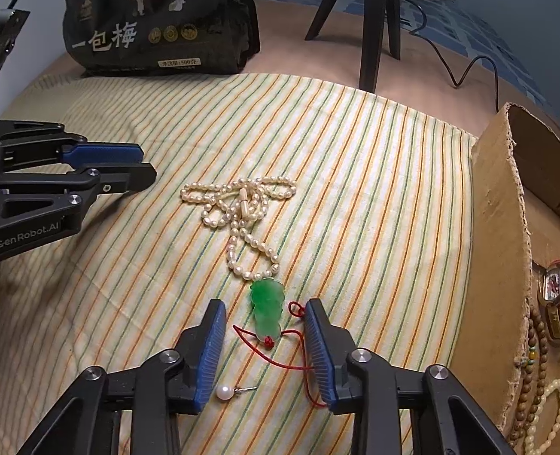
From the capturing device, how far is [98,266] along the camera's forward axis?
0.425 ft

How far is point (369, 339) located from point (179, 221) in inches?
4.72

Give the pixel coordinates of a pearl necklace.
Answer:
(243, 215)

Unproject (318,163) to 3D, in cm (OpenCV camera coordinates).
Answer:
(2.5, -4.0, 16.3)

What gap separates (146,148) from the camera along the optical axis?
0.170 meters

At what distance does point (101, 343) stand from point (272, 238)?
0.114 meters

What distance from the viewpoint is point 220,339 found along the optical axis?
10.5 centimetres

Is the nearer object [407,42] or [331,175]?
[331,175]

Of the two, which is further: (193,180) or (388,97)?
(388,97)

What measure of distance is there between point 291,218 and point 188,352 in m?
0.090

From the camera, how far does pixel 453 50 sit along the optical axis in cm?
32.4

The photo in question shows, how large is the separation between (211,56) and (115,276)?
0.640ft

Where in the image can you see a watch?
(558, 292)

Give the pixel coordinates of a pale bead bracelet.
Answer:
(548, 421)

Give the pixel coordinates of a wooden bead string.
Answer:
(531, 365)

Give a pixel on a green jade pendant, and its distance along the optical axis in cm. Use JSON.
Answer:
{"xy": [266, 307], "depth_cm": 12.2}

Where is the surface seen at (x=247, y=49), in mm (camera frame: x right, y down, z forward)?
(-29, -176, 216)

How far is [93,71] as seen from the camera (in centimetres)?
22.2

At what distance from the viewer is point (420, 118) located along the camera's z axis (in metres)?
0.189

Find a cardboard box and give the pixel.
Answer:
(503,227)

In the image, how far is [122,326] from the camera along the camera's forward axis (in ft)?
0.379

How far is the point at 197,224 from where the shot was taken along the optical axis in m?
0.143

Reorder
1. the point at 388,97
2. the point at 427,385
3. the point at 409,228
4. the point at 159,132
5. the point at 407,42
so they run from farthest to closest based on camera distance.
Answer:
the point at 407,42 > the point at 388,97 > the point at 159,132 > the point at 409,228 > the point at 427,385
